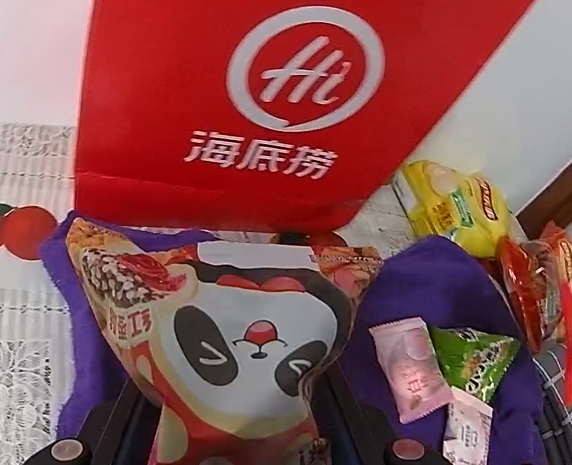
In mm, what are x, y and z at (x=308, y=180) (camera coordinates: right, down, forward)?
(16, -36, 294)

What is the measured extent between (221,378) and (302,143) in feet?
0.689

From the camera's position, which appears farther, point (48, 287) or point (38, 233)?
point (38, 233)

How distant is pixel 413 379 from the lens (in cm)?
29.2

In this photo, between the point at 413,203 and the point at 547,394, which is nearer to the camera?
the point at 547,394

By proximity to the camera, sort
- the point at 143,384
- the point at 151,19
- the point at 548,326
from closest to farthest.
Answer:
the point at 143,384 < the point at 151,19 < the point at 548,326

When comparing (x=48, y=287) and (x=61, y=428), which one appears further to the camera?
(x=48, y=287)

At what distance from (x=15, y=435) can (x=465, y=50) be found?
0.335 metres

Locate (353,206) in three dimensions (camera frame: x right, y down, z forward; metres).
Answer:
(0.055, -0.021, 0.345)

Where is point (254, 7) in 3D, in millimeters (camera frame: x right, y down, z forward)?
(-12, -104, 176)

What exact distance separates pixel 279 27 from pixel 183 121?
0.249 ft

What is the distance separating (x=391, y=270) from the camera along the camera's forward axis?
1.096 ft

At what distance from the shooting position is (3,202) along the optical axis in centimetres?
26.0

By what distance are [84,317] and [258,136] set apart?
14.4 cm

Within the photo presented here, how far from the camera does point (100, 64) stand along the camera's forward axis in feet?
0.599

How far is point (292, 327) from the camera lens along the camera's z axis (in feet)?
0.259

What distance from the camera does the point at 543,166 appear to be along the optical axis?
584mm

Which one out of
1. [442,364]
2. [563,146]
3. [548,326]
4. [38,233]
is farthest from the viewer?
[563,146]

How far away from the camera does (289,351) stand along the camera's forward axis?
76 mm

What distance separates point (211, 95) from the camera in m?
0.215

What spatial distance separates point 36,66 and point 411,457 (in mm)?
347

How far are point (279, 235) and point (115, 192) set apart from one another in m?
0.140

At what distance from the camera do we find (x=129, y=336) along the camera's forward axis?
0.238 feet
